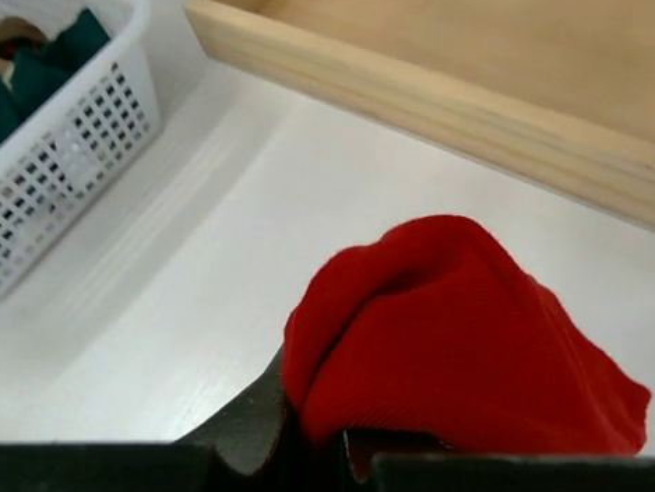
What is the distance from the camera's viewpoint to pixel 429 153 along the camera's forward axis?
38.0cm

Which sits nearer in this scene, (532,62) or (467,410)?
(467,410)

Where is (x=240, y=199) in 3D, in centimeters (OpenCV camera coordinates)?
(-6.2, -3.3, 39.5)

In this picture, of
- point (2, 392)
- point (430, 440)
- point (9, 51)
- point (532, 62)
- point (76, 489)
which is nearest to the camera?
point (76, 489)

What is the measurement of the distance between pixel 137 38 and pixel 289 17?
0.170m

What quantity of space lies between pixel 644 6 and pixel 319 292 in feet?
1.392

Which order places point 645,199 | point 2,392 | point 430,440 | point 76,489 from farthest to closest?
1. point 2,392
2. point 645,199
3. point 430,440
4. point 76,489

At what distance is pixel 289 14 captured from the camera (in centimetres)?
48.0

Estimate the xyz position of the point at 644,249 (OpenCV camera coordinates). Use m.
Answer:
(0.184, 0.002, 0.313)

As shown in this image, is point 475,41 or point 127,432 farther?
point 475,41

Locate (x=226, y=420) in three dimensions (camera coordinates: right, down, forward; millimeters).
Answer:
(-16, 28, 88)

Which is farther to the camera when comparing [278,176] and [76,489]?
[278,176]

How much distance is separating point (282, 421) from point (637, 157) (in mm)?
275

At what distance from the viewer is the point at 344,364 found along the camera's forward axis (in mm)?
89

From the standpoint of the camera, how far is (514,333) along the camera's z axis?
0.099m

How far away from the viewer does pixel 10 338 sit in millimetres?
377

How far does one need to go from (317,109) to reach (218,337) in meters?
0.190

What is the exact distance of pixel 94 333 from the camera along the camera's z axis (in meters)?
0.365

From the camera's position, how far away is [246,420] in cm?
8.7

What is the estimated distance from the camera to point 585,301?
1.003 ft

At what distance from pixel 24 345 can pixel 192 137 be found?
19.5 cm

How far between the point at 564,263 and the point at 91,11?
14.61 inches

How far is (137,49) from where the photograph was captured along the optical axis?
1.199 feet
